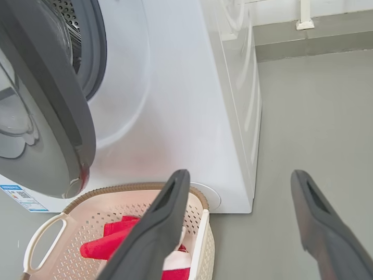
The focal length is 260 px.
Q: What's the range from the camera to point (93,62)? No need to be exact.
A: 38 centimeters
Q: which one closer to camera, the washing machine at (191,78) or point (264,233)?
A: the washing machine at (191,78)
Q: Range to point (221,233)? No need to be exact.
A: 53 centimeters
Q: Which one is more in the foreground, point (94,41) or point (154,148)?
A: point (94,41)
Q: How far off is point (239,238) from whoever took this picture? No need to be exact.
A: 51 centimeters
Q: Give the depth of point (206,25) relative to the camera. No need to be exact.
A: 29 centimeters
